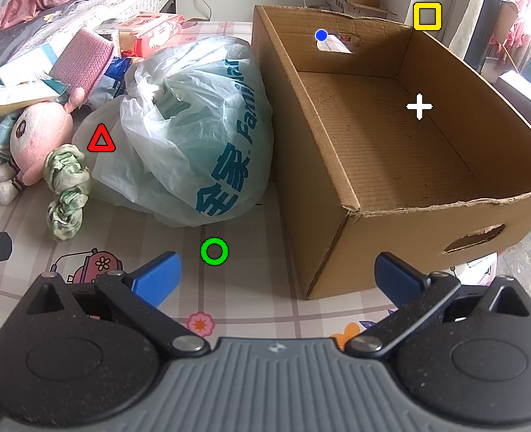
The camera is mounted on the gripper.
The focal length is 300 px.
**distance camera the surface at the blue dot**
About 16.5 inches

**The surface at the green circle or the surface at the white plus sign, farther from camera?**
The surface at the white plus sign

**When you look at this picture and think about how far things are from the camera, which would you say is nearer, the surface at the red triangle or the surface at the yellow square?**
The surface at the red triangle

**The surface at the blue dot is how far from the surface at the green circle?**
About 14.9 inches

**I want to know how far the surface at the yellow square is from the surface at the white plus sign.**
About 54.9 inches

